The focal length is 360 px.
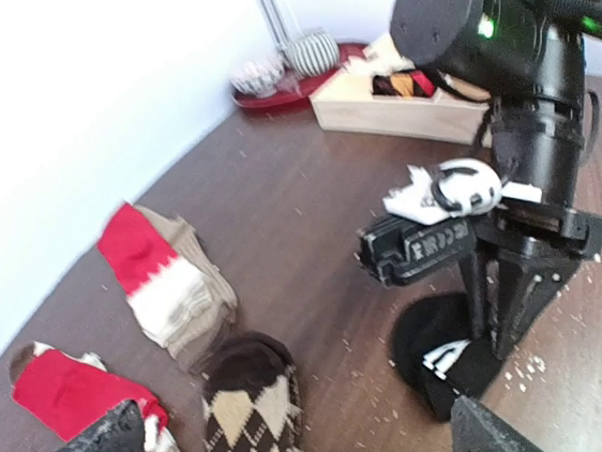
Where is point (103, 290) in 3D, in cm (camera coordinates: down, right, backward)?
(8.4, -26.2, -42.3)

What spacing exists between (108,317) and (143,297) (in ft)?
0.279

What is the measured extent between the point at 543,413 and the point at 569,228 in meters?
0.127

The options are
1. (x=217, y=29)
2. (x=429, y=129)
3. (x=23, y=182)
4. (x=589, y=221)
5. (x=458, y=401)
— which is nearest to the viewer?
(x=458, y=401)

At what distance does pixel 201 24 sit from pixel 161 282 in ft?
1.799

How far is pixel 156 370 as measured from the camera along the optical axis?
304mm

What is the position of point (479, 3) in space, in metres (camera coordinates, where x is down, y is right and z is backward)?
(-0.090, 0.072, -0.115)

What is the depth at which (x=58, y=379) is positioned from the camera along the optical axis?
294 mm

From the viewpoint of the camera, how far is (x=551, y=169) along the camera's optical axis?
16.0 centimetres

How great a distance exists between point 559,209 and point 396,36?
0.379ft

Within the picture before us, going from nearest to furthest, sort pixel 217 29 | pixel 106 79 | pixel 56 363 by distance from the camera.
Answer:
pixel 56 363 → pixel 106 79 → pixel 217 29

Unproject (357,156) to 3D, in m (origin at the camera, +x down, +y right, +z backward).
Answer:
(-0.085, 0.069, -0.435)

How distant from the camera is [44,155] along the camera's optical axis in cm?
45.6

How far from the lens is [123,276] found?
40.5 centimetres

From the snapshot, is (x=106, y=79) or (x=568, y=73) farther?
(x=106, y=79)

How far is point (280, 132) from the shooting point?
1.810 ft

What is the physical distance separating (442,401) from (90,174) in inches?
22.86

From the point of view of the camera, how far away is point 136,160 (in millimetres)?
587

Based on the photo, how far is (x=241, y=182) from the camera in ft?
1.589

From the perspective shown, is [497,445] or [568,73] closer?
[497,445]

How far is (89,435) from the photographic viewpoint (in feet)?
0.214

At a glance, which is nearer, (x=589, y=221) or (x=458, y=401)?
(x=458, y=401)

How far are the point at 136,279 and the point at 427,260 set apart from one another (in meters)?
0.339
